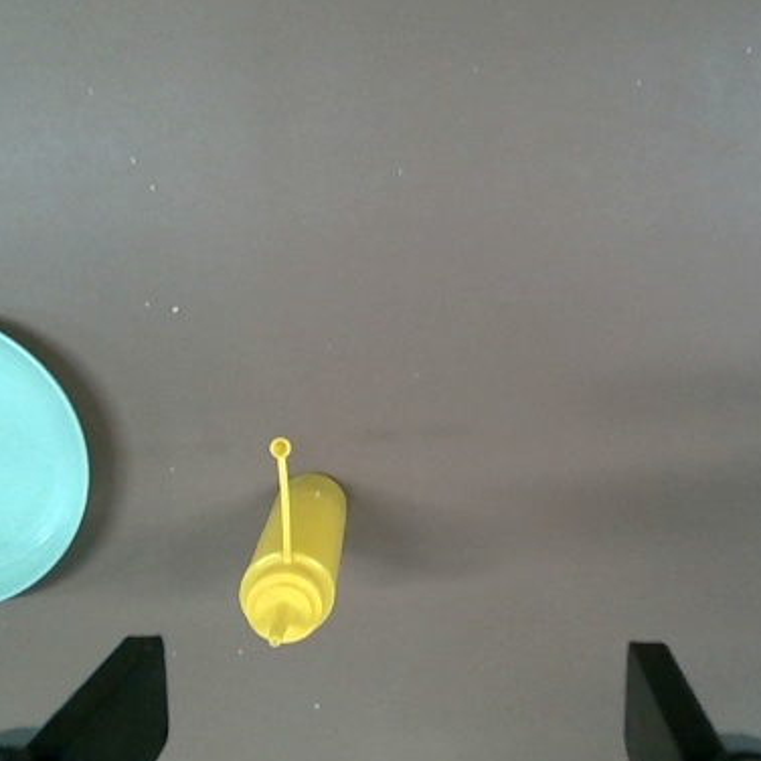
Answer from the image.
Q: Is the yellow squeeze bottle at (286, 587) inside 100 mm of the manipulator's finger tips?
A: No.
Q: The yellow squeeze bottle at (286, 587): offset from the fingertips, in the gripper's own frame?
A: 70 mm left / 70 mm down / 212 mm forward.
